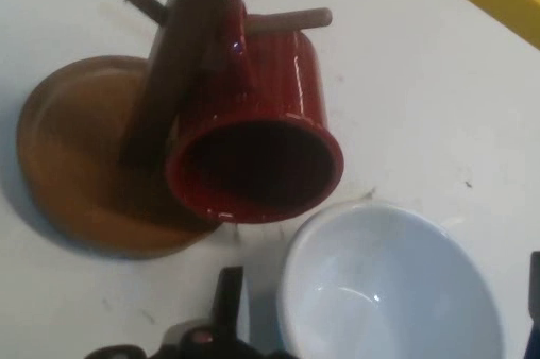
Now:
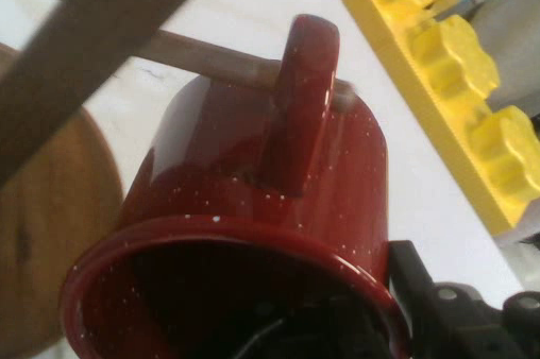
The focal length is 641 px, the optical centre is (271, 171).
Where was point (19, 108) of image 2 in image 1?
[161, 89]
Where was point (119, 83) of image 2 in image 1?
hidden
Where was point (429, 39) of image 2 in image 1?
out of view
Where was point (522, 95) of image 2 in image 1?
out of view
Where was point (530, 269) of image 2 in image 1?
out of view
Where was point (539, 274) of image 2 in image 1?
out of view
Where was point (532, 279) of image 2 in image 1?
out of view
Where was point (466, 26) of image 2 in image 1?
out of view
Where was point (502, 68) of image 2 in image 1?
out of view
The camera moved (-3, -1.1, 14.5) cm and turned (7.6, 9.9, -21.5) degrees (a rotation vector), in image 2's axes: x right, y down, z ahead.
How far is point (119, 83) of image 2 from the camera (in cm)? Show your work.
In image 1: hidden, so can't triangulate
Estimated depth: about 36.2 cm
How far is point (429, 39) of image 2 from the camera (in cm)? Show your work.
In image 1: out of view, so can't triangulate
Estimated depth: about 87.0 cm
